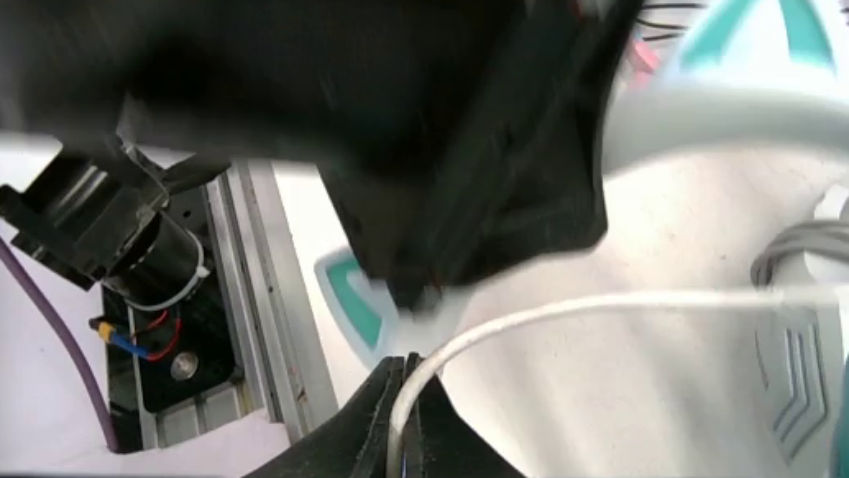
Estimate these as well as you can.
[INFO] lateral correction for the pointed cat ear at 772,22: right
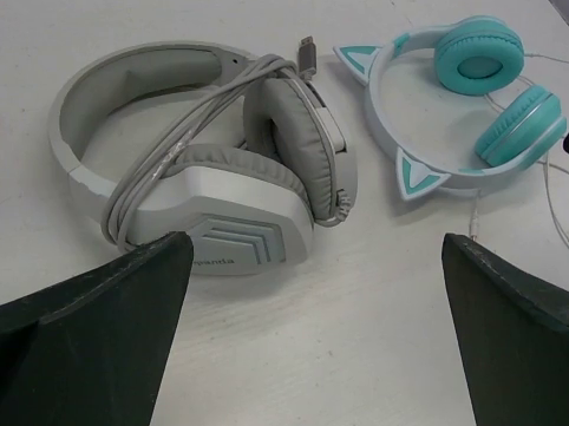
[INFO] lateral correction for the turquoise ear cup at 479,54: right
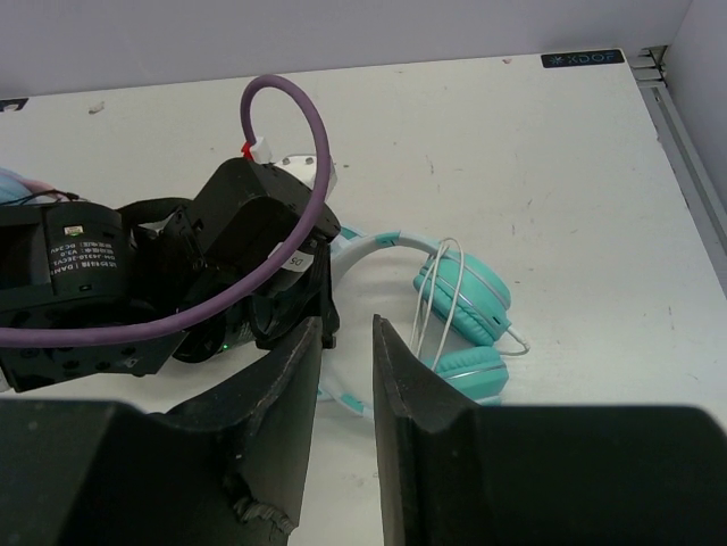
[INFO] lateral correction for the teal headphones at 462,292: right
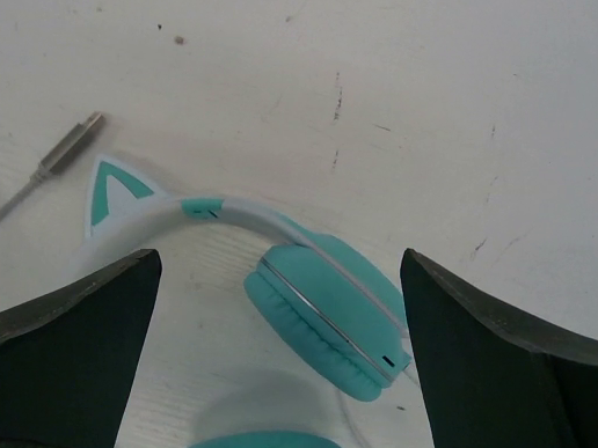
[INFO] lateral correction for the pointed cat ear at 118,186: left
